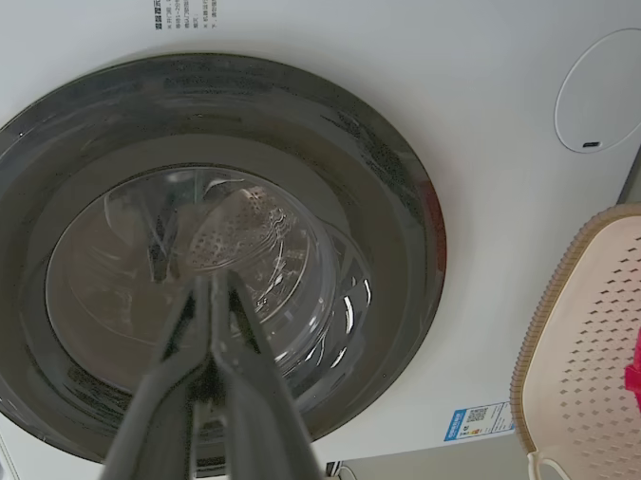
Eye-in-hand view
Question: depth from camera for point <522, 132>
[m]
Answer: 0.496 meters

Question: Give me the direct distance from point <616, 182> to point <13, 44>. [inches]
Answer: 23.3 inches

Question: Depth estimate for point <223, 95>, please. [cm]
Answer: 37.3 centimeters

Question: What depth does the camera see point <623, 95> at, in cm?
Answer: 51.0 centimeters

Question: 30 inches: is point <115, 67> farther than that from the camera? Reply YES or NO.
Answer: NO

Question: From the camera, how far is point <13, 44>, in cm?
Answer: 31.8 centimeters

